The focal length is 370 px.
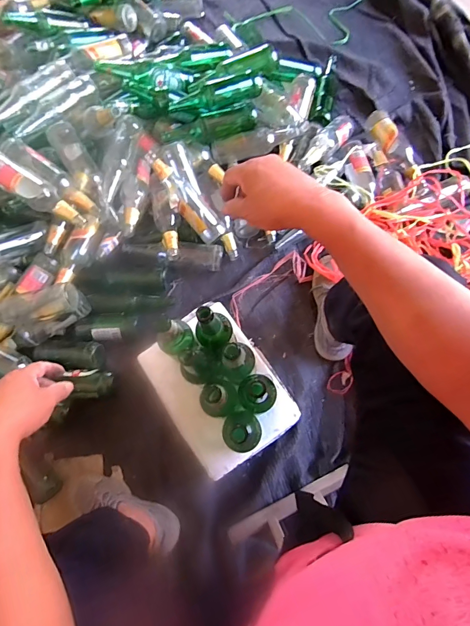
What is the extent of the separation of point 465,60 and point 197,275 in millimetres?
1022

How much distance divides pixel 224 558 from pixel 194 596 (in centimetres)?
8.9

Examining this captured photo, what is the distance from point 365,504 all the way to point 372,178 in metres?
0.812

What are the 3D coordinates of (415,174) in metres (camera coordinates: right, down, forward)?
(0.481, -0.370, 0.977)

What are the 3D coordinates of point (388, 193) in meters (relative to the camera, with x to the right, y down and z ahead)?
(0.403, -0.315, 0.961)

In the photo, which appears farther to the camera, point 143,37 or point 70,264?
point 143,37

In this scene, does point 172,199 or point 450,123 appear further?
point 450,123

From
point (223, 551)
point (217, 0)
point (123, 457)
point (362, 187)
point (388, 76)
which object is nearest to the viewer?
point (223, 551)

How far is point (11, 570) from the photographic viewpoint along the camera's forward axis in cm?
33.2

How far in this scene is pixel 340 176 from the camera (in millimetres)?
1005

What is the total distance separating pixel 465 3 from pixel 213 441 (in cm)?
162.7

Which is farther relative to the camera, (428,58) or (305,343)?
(428,58)

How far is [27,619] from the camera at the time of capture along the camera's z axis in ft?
1.035

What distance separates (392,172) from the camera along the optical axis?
98.5 cm

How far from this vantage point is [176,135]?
0.950 m

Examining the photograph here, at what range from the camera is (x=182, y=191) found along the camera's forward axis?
957mm

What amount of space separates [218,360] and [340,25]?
1.228 m

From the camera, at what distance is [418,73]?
1.110 meters

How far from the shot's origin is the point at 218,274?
1.007m

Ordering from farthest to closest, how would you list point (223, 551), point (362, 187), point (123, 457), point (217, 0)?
point (217, 0), point (362, 187), point (123, 457), point (223, 551)

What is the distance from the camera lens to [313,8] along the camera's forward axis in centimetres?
123.4

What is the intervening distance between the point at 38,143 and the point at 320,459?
1013 mm

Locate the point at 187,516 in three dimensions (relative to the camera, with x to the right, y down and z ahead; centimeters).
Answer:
(-11.0, 46.8, 83.7)
